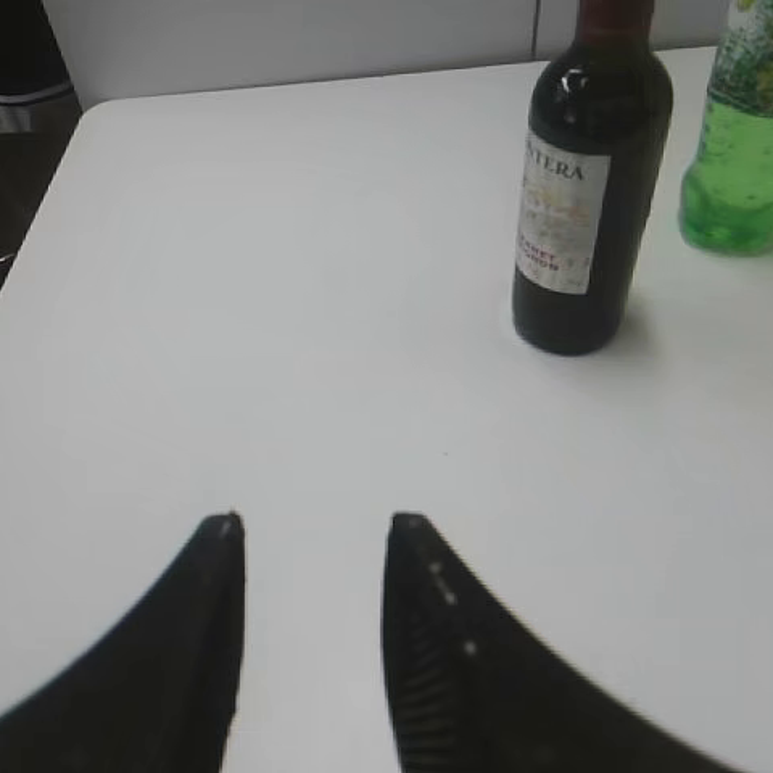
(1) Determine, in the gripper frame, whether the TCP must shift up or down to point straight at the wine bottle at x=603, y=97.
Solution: up
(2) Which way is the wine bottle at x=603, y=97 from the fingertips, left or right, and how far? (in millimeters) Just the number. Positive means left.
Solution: -130
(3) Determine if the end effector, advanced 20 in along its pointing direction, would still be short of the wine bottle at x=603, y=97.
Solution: No.
